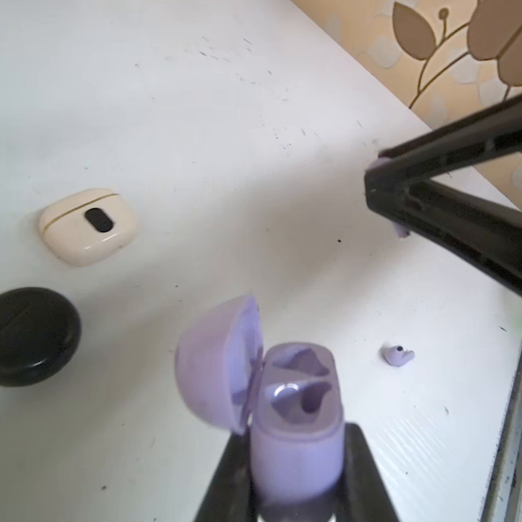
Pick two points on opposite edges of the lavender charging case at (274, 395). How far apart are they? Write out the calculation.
True span ≈ 2.9 cm
Edge pixels: (230, 430), (331, 353)
Span in the image = √((331 − 230)² + (430 − 353)²) = 127 px
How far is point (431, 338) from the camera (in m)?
0.332
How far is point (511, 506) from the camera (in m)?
0.271
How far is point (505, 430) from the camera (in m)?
0.307
